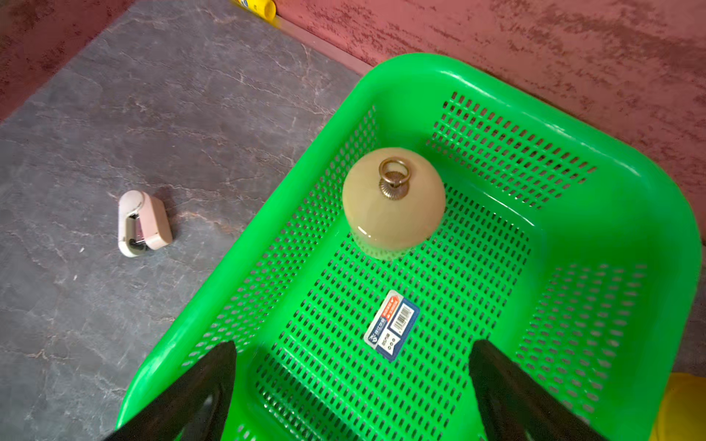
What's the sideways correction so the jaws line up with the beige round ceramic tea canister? 3.2 cm to the right
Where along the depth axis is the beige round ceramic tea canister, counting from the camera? around 18.4 cm
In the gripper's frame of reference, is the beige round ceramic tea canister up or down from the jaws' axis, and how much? 2.5 cm up
